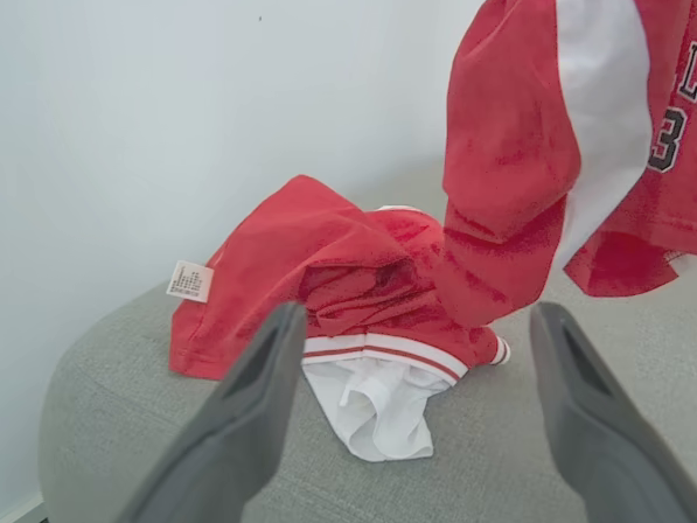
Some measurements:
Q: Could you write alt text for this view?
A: A robot gripper above a grey padded seat with red and white sportswear lying on it and hanging over it.
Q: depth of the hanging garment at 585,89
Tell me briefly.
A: Approximately 21.0 cm.
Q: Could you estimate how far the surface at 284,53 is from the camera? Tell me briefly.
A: I'd say 77.7 cm.
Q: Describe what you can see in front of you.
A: Two gripper fingers reach in from the bottom of the view over a rounded grey cushioned surface. A crumpled red piece of clothing with white parts and a small white tag lies on it, and another red and white piece with lettering hangs at the upper right. Behind them is a plain pale wall.
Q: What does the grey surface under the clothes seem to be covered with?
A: Woven fabric
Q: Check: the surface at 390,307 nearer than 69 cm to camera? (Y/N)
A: Y.
